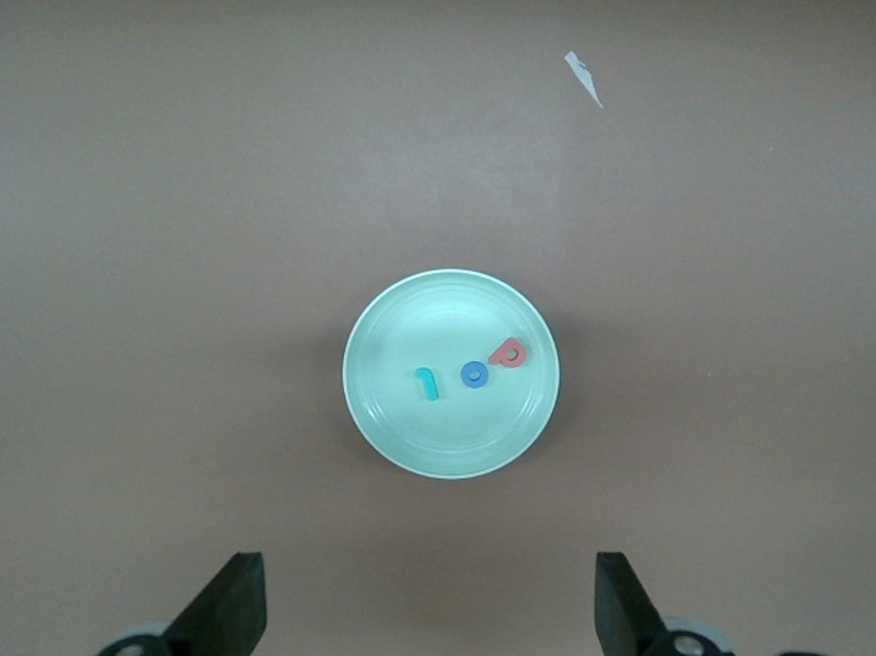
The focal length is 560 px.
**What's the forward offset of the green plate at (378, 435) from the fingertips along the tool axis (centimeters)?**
36.1

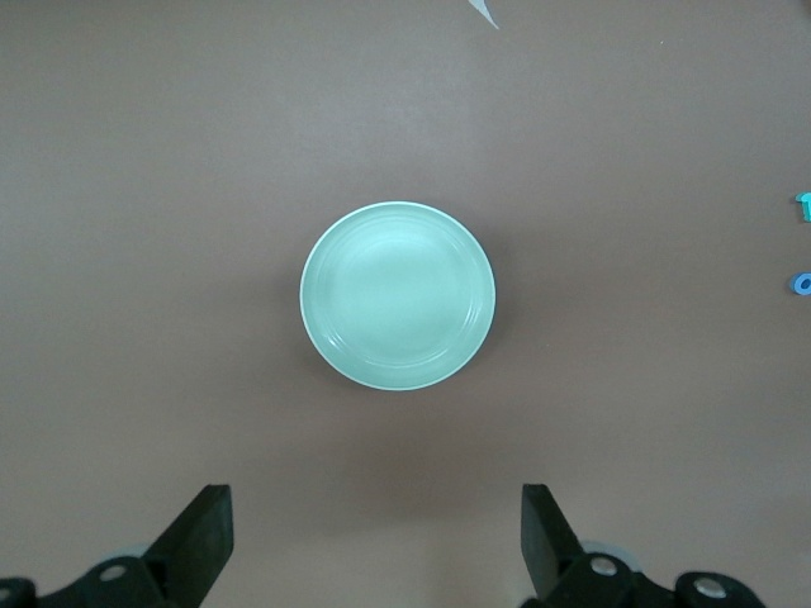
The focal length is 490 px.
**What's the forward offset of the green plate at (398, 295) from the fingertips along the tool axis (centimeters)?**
36.2

